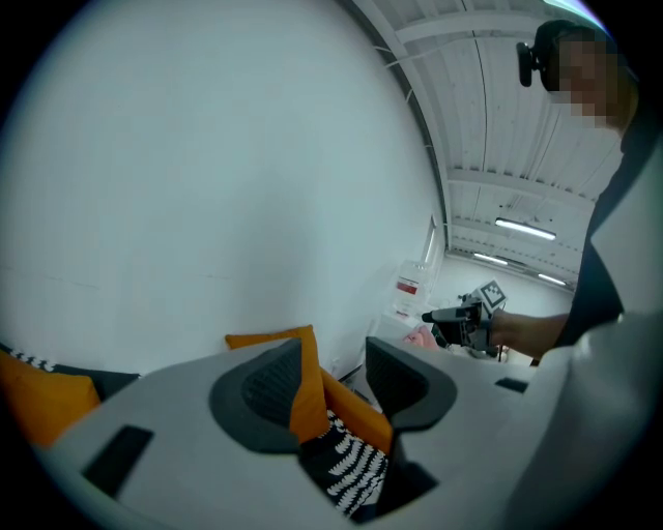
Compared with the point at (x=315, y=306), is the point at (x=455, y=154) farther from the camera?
yep
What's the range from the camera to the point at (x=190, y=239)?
approximately 32.4 cm
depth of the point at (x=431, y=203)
approximately 199.4 cm
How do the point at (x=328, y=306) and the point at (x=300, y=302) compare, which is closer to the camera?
the point at (x=300, y=302)
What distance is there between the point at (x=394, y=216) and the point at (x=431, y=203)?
approximately 140.0 cm
